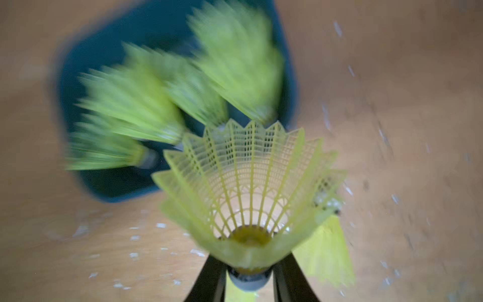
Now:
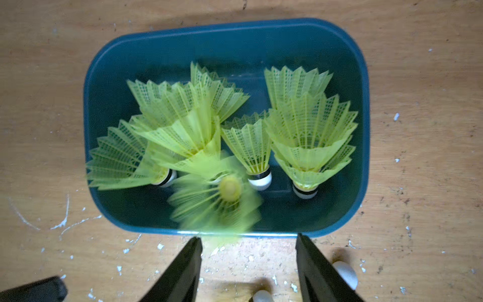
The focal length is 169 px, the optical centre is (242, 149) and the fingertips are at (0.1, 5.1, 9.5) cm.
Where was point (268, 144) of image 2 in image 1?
[214, 91]
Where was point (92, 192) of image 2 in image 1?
[83, 179]
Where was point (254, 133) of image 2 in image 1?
[193, 86]
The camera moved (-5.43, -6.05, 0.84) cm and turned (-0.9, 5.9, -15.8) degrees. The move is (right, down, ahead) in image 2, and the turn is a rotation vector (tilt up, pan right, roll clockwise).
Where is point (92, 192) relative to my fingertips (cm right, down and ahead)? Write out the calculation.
Same point in image 1: (83, 179)
Lens distortion: small
Without the rotation = (83, 179) rotated by (0.9, -5.9, 15.8) degrees = (45, 128)
Shift in y = 128 − 192 = -64 px
Pixels from centre = 128 − 149 = -21 px
Depth = (focal length × move down − pixels from centre × move ahead) ÷ shift = (169 × (-6.05) − (-21) × 0.84) ÷ (-64) = (-1022.45 − (-17.64)) ÷ (-64) = -1004.81 ÷ (-64) = 15.7 cm
Right of the camera ≈ -14.0 cm
Down from the camera ≈ 3.7 cm
Offset = (right, down, depth) − fingertips = (-14.0, 3.7, 15.7) − (0.1, 5.1, 9.5) = (-14.1, -1.4, 6.2) cm
Would closing now pinch that exact spot? no
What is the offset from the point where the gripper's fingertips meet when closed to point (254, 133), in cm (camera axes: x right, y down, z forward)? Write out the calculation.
Same point in image 1: (193, 86)
Lens distortion: small
Without the rotation = (193, 86) rotated by (0.9, -5.9, 15.8) degrees = (194, 67)
Shift in y = 67 − 133 = -66 px
Pixels from centre = 67 − 149 = -82 px
Depth = (focal length × move down − pixels from centre × move ahead) ÷ shift = (169 × (-6.05) − (-82) × 0.84) ÷ (-66) = (-1022.45 − (-68.88)) ÷ (-66) = -953.57 ÷ (-66) = 14.4 cm
Right of the camera = (x − centre x) × depth ÷ focal length = (254 − 242) × 14.4 ÷ 169 = 1.0 cm
Down from the camera = (y − centre y) × depth ÷ focal length = (133 − 149) × 14.4 ÷ 169 = -1.4 cm
Offset = (right, down, depth) − fingertips = (1.0, -1.4, 14.4) − (0.1, 5.1, 9.5) = (0.9, -6.5, 4.9) cm
Would closing now pinch that exact spot? no
